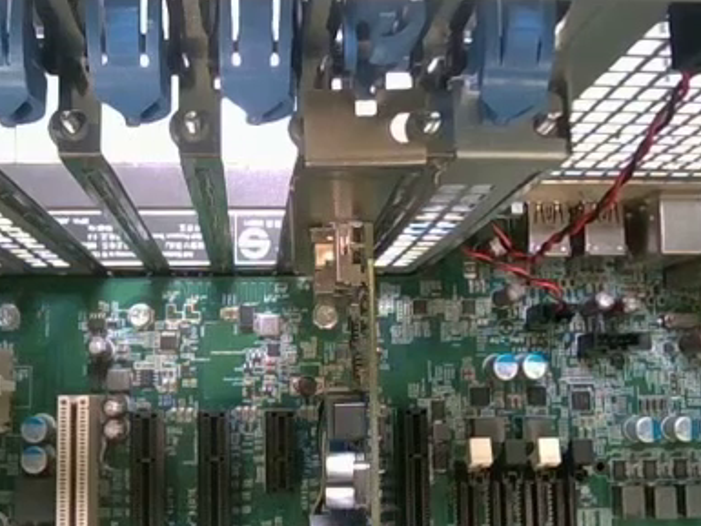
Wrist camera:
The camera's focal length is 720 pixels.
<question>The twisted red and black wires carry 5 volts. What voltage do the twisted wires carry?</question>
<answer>5 volts</answer>
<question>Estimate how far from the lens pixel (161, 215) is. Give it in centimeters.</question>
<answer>approximately 16 cm</answer>
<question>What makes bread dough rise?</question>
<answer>Yeast</answer>
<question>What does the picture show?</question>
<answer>The inside of a computer case, with a green motherboard, expansion slots and an installed card below a row of metal slot covers.</answer>
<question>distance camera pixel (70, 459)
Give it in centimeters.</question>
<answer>approximately 20 cm</answer>
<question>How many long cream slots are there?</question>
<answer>Just one</answer>
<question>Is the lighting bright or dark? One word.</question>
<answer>Bright</answer>
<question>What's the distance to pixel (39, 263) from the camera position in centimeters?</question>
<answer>approximately 20 cm</answer>
